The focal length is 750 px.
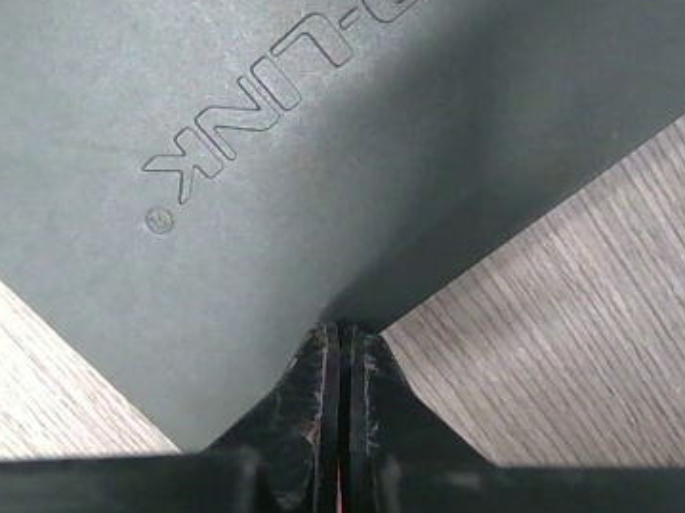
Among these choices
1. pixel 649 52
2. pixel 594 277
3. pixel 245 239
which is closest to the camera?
pixel 649 52

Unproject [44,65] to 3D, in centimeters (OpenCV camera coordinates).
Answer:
(-5.4, -3.5, 13.8)

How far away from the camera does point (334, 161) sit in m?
0.140

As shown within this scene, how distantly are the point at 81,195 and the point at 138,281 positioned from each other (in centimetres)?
2.0

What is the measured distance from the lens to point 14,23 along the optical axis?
5.32 inches

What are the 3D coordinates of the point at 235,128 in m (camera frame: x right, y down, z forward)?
(-0.020, -0.024, 0.139)

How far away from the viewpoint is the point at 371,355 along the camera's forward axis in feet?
0.409

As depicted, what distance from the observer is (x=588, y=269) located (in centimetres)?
16.9

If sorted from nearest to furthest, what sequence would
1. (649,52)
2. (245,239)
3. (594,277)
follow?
(649,52) < (245,239) < (594,277)

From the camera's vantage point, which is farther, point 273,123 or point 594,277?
point 594,277

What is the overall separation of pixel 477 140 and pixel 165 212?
6.2 centimetres

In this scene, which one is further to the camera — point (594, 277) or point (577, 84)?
point (594, 277)

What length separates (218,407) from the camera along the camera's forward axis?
0.162 metres

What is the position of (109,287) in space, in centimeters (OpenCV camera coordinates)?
(-4.7, 0.6, 15.4)

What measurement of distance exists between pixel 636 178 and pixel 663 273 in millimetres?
24

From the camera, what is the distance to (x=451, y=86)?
132 mm

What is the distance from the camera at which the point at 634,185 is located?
0.162 meters

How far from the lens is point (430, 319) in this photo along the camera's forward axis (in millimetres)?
177

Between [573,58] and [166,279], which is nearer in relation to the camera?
[573,58]

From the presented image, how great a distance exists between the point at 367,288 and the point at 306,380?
0.133 ft

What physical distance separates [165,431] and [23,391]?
0.053 metres

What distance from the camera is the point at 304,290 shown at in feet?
0.494

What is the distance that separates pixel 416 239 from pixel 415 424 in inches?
2.20
